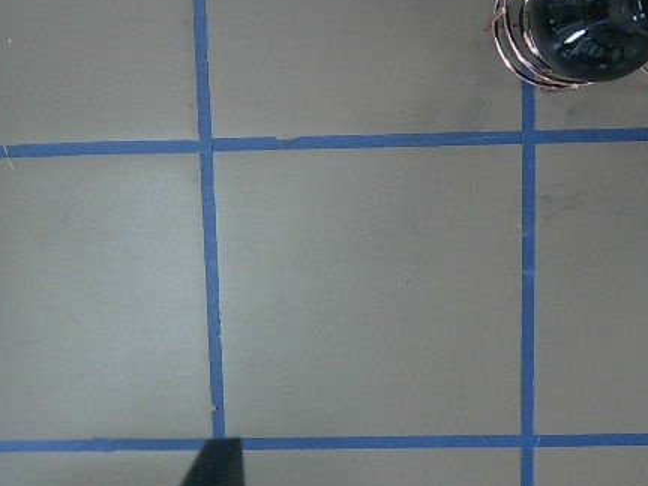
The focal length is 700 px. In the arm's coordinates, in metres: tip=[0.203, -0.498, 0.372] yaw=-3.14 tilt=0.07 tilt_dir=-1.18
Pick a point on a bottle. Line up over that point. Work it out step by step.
Bottle: at (600, 6)
Going straight down, the gripper lands at: (429, 244)
Error right in the image: about 0.080 m
Error up in the image: about 0.136 m
Image right, in the arm's axes = (cos(yaw), sin(yaw)) = (cos(-3.14), sin(-3.14)) = (-1.000, -0.002)
Image up, in the arm's axes = (-sin(yaw), cos(yaw)) = (0.002, -1.000)
Move = error right * image right + error up * image up = 0.080 * (-1.000, -0.002) + 0.136 * (0.002, -1.000) = (-0.080, -0.136) m
Target = tip + move = (0.203, -0.498) + (-0.080, -0.136) = (0.123, -0.634) m
Length of the move = sqrt((-0.080)^2 + (-0.136)^2) = 0.158 m
Lined up to begin with (within 0.02 m)? 0.158 >= 0.02, so no
